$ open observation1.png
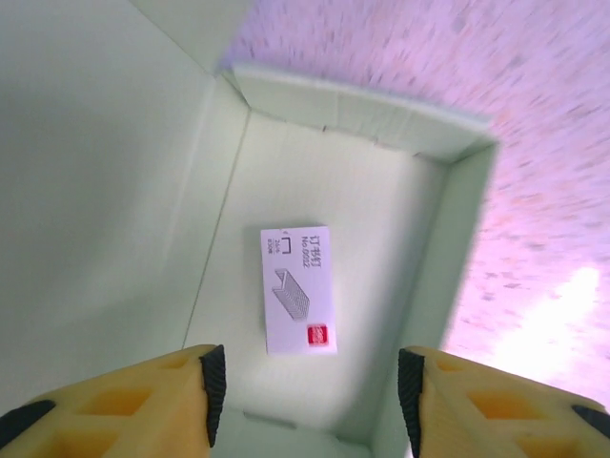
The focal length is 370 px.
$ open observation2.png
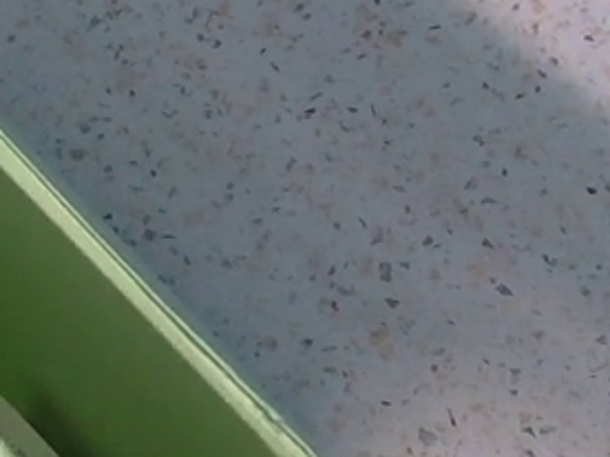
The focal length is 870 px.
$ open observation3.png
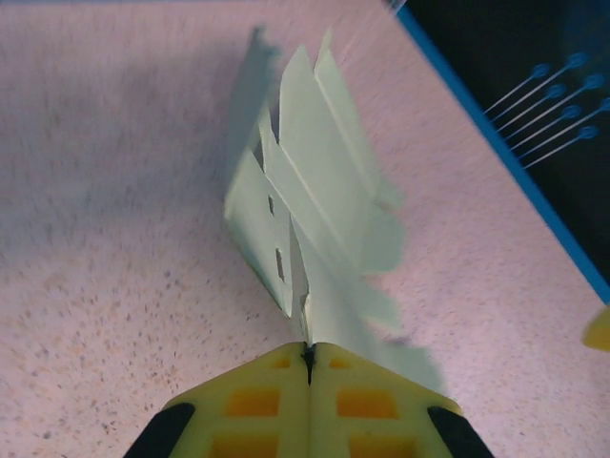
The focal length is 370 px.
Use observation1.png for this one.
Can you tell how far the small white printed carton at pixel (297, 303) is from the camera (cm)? 16.0
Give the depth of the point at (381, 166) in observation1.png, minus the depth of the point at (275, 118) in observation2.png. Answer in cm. -4.5
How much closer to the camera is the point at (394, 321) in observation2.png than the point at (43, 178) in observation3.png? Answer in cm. 4.3
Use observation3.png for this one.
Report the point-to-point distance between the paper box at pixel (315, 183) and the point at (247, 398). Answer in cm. 26.5
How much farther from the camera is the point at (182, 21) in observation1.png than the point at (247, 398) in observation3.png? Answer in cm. 4.6
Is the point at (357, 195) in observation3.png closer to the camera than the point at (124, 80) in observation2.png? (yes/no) No
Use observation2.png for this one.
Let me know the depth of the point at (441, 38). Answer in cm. 22.3
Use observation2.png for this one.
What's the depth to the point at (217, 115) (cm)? 22.2
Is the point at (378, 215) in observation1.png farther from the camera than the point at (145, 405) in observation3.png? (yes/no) No
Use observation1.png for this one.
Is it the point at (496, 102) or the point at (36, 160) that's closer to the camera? point at (36, 160)
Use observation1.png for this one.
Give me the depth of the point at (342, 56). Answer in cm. 18.0
